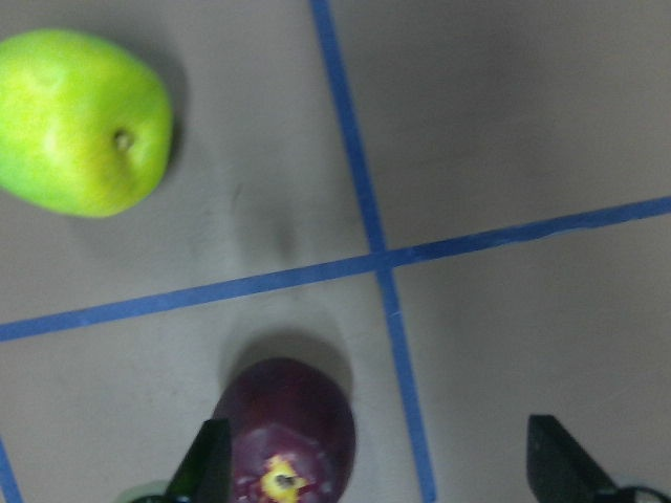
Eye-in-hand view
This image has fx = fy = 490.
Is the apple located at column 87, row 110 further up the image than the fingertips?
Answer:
Yes
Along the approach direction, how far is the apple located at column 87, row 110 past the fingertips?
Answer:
Around 3.9 cm
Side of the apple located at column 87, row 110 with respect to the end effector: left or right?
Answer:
Left
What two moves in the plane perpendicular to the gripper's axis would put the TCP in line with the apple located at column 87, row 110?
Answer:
Left by 11.0 cm, then up by 10.9 cm
